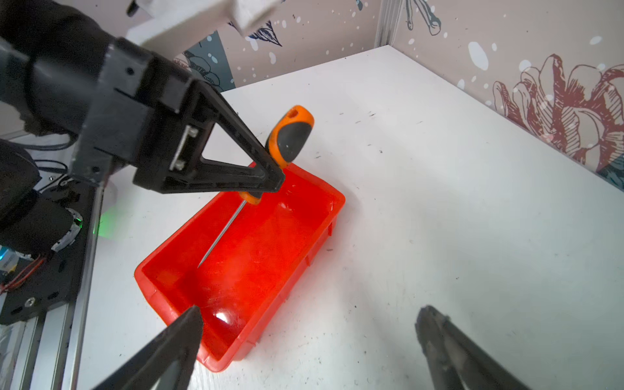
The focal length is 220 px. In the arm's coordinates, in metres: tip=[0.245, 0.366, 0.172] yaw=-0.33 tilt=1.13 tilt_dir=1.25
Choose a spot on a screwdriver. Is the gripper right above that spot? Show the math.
Screwdriver: at (291, 132)
Going straight down, the gripper lands at: (310, 349)
Gap right in the image ≈ -0.013 m
Gap up in the image ≈ 0.110 m
Image right, in the arm's axes = (cos(yaw), sin(yaw)) = (cos(-0.33), sin(-0.33)) = (0.946, -0.324)
Image up, in the arm's axes = (-sin(yaw), cos(yaw)) = (0.324, 0.946)
Move = gap right × image right + gap up × image up = -0.013 × (0.946, -0.324) + 0.110 × (0.324, 0.946) = (0.023, 0.108) m
Goal = tip + move = (0.245, 0.366) + (0.023, 0.108) = (0.268, 0.474) m
Length of the move = √(0.023² + 0.108²) = 0.110 m
Lined up (within 0.02 m)? 0.110 ≥ 0.02, so no
